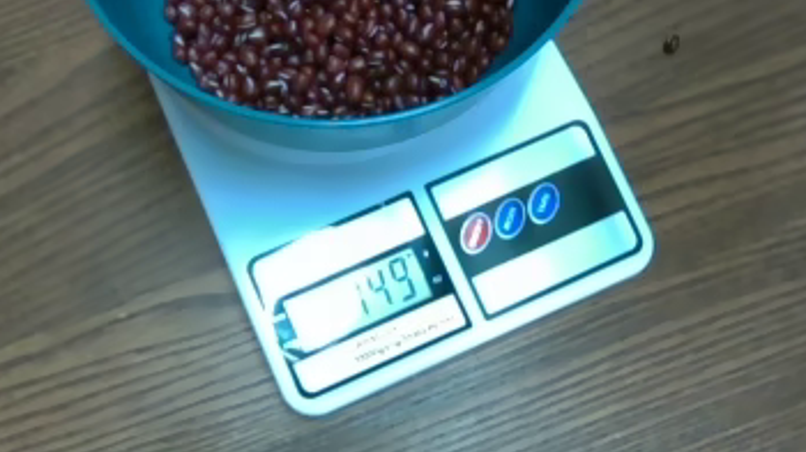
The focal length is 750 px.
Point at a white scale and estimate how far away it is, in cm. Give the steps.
Pixel: (408, 245)
Edge pixels: (224, 253), (586, 102)
Size in the image = √((586 − 224)² + (253 − 102)²) = 392 px
Real size ≈ 15.1 cm
Depth = focal length × real size ÷ size in the image = 750 × 15.1 ÷ 392 = 28.9 cm
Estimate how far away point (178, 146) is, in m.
0.290
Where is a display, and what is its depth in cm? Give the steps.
Pixel: (367, 296)
Edge pixels: (294, 326), (421, 272)
Size in the image = √((421 − 294)² + (326 − 272)²) = 138 px
Real size ≈ 5.1 cm
Depth = focal length × real size ÷ size in the image = 750 × 5.1 ÷ 138 = 27.7 cm
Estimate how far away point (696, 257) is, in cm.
29.7
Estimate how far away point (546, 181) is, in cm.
28.5
